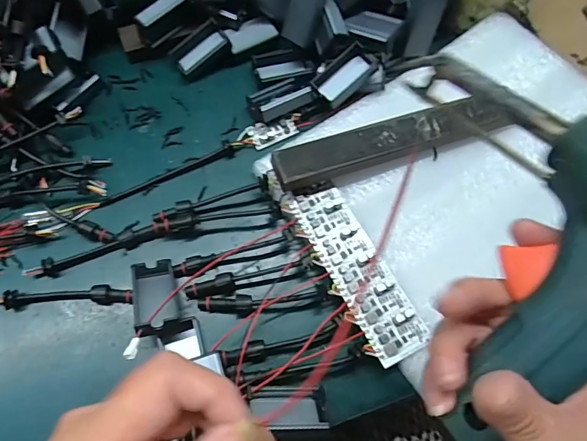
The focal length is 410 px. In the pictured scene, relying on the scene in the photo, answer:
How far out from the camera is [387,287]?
301mm

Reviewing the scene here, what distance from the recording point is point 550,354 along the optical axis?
0.589 ft

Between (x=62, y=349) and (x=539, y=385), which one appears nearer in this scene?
(x=539, y=385)

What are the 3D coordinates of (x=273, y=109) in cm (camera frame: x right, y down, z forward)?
(-1.7, -9.4, 35.2)

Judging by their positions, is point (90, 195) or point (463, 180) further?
point (463, 180)

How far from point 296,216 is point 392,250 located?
0.249 feet

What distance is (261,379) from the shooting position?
27.2 cm

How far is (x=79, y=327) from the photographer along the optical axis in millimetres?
289

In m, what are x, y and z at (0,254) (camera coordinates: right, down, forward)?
(-0.223, 0.026, 0.297)

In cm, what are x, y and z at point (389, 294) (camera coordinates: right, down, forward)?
(6.8, 5.3, 30.3)

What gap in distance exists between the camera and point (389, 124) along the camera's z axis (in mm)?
333

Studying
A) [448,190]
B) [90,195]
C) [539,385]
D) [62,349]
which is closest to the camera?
[539,385]

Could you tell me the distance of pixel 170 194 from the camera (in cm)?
33.4

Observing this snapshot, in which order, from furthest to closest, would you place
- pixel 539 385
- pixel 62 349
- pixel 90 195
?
pixel 90 195
pixel 62 349
pixel 539 385

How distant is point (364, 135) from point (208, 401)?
0.235 meters

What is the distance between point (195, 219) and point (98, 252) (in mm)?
80

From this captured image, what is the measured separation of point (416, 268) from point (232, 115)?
20.1cm

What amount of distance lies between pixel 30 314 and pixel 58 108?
0.543 feet

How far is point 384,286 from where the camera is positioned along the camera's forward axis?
0.978 feet

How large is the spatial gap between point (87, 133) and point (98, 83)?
5.1 centimetres

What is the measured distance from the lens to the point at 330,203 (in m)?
0.325

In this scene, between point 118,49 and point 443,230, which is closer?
point 443,230

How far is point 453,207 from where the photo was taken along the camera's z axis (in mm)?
337
